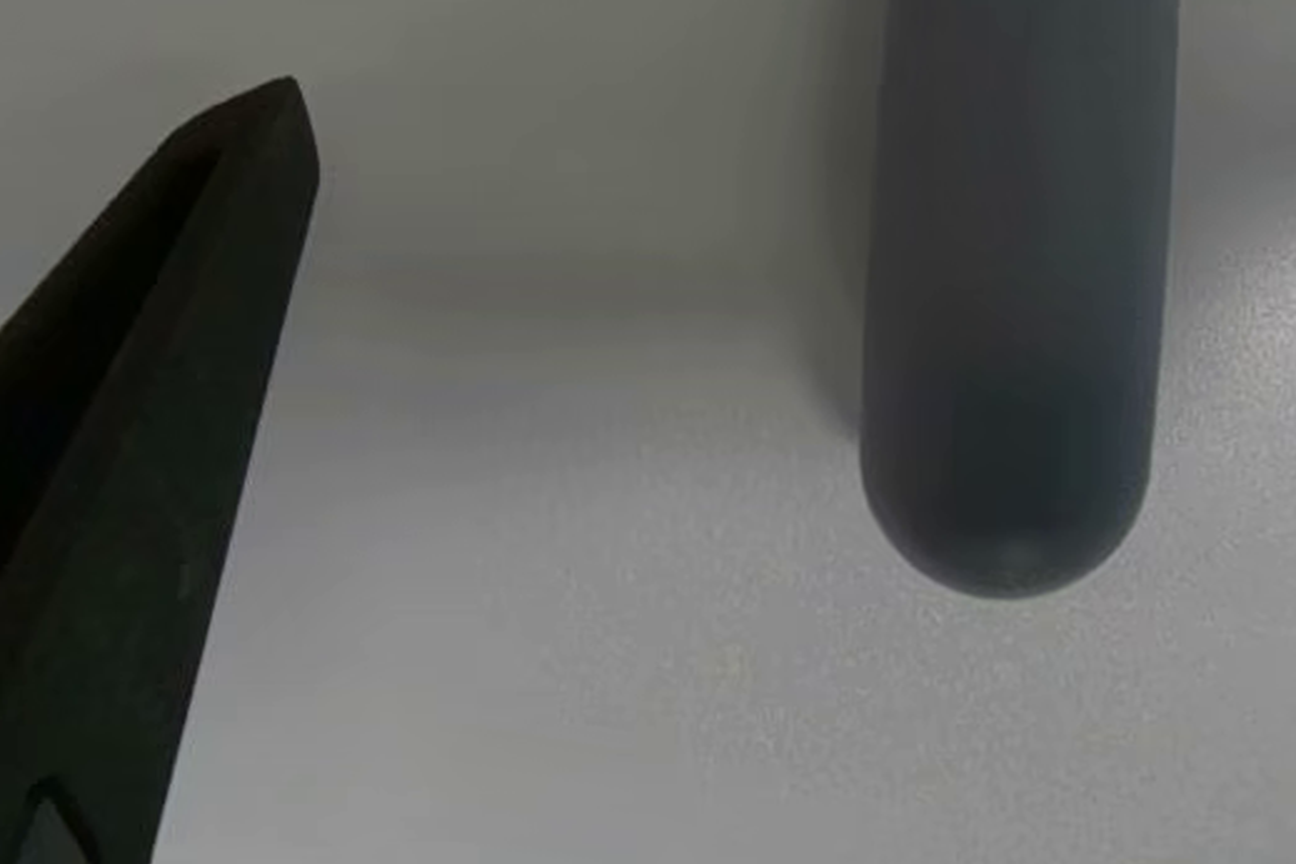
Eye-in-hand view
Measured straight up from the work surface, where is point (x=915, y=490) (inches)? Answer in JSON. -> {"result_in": 0.8}
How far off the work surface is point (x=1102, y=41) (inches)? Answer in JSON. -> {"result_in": 0.8}
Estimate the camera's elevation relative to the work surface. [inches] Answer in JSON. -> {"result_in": 5.3}
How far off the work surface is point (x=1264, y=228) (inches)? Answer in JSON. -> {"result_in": 0.0}
